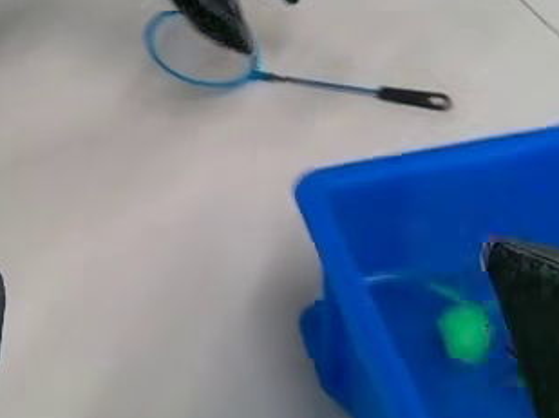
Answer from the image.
Q: Is the spot at pixel <301, 58> at less than 0.18 meters from the camera?
A: no
Q: Which is nearer to the camera, would you say: the spot at pixel <511, 17> or the spot at pixel <98, 207>?
A: the spot at pixel <98, 207>
Q: Find the real distance, not the image one, between the spot at pixel <509, 272> and the spot at pixel <154, 408>.
A: 0.198 meters
Q: In terms of distance from the camera, by what margin does the spot at pixel <113, 353> exceed the spot at pixel <509, 272>?
A: 0.186 meters
Q: For the spot at pixel <154, 408> and the spot at pixel <516, 344>, how much farther from the camera is the first?
A: 0.168 meters
Q: Could you work out the distance between the spot at pixel <113, 353> and the spot at pixel <301, 58>?
A: 0.228 meters
